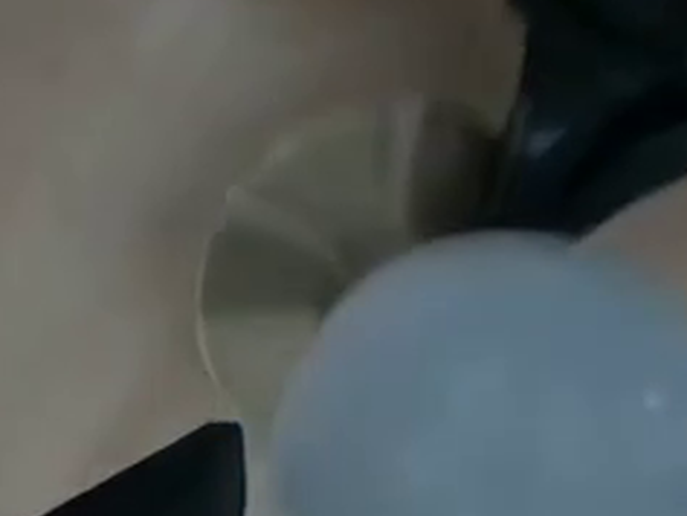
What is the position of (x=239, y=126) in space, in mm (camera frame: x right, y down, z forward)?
(-26, -33, 240)

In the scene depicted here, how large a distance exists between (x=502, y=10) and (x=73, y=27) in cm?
10.6

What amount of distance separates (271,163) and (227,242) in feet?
0.075

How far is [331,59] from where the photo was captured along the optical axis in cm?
23.9

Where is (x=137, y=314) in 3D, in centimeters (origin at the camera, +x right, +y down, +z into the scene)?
(-5.2, 1.5, 24.5)

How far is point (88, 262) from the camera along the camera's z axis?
0.797ft

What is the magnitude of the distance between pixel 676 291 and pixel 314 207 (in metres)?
0.102

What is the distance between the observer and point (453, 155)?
0.242m

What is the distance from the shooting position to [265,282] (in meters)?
0.246

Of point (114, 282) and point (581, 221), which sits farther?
point (114, 282)

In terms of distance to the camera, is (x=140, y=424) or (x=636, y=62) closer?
(x=636, y=62)

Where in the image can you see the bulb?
[505,473]

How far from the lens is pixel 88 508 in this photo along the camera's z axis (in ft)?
0.272

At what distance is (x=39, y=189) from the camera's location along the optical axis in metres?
0.240

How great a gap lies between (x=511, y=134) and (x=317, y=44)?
6.0 cm

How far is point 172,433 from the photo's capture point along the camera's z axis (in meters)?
0.250

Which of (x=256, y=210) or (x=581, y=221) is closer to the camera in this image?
(x=581, y=221)

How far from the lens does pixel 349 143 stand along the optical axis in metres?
0.243
